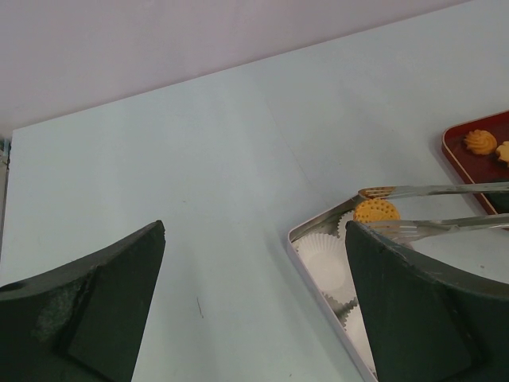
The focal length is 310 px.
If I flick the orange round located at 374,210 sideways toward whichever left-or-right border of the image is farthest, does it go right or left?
Left
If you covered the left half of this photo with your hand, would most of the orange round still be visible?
Yes
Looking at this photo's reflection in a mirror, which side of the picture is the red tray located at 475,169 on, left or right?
Left
